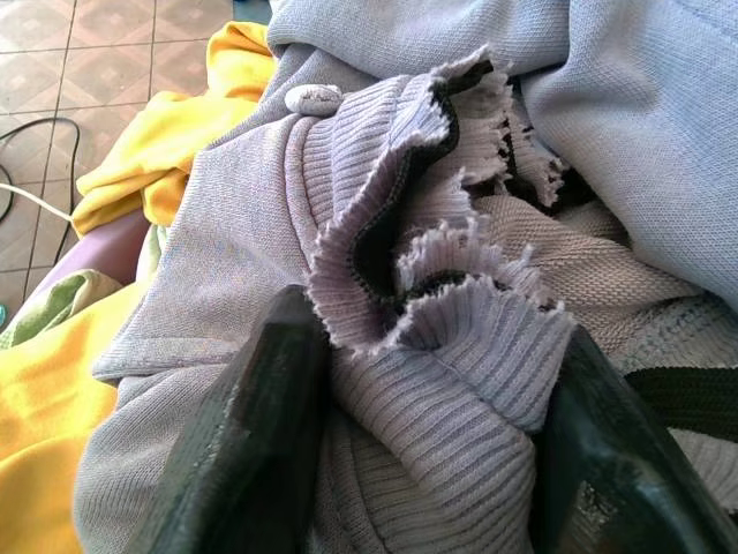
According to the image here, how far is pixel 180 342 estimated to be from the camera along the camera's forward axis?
0.341ft

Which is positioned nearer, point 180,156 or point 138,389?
point 138,389

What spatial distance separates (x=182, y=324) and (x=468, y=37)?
0.092m

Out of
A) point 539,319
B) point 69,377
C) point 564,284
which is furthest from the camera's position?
point 69,377

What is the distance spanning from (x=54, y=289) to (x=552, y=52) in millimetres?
186

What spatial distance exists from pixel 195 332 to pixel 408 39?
8.5 cm

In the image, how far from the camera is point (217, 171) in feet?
0.375

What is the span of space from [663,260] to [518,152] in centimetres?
3.5

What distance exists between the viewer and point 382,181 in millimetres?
74

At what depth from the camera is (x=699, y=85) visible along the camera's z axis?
0.274ft

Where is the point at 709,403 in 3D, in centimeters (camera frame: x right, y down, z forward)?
(5.2, 2.0, 7.1)

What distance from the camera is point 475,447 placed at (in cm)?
6.4

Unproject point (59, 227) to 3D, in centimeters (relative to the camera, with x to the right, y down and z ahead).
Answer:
(-56.9, -8.0, 85.7)

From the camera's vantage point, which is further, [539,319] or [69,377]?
[69,377]

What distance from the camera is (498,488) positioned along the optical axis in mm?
64

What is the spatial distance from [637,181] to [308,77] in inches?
3.39

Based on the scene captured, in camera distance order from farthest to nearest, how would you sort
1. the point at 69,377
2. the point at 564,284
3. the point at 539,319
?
the point at 69,377
the point at 564,284
the point at 539,319

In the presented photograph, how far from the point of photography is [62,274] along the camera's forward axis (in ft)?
0.604

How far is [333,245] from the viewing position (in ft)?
0.237

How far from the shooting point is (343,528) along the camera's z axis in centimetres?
7.2

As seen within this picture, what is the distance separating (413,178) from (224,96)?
0.119 meters

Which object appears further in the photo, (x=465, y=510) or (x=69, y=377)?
(x=69, y=377)

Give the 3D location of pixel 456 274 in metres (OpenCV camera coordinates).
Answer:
(0.012, 0.000, 0.067)
